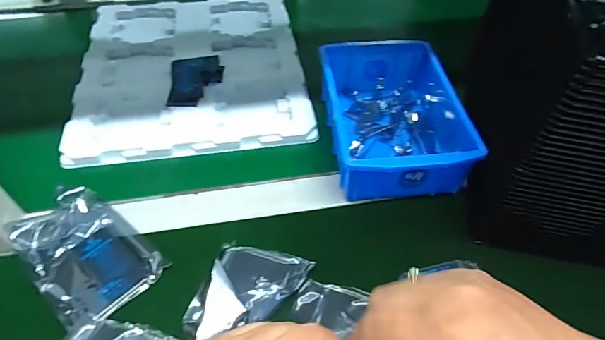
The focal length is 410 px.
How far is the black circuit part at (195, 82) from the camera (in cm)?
50.6
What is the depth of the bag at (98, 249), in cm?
35.7
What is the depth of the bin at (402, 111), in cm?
44.4
